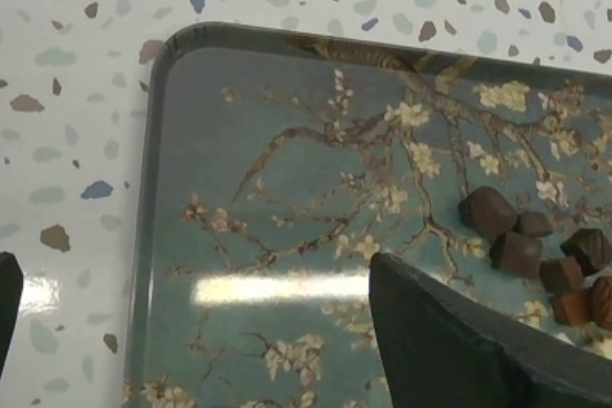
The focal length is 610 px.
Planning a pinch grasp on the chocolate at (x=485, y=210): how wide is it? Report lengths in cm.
3.3 cm
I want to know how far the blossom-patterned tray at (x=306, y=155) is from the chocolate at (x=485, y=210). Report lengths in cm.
12.2 cm
